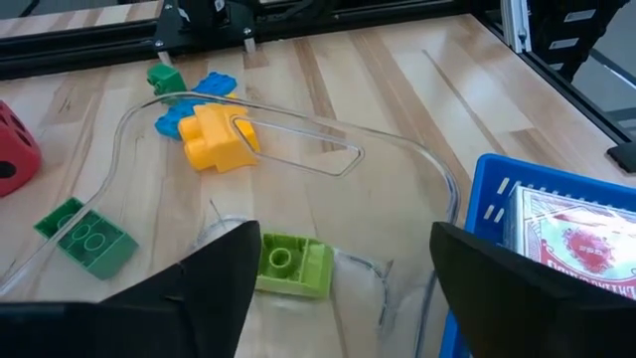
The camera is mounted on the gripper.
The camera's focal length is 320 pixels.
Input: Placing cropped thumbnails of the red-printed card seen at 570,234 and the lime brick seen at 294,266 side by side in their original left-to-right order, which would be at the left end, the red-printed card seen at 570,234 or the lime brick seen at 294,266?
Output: the lime brick
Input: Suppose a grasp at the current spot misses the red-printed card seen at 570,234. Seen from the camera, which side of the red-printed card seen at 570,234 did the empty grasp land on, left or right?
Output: left
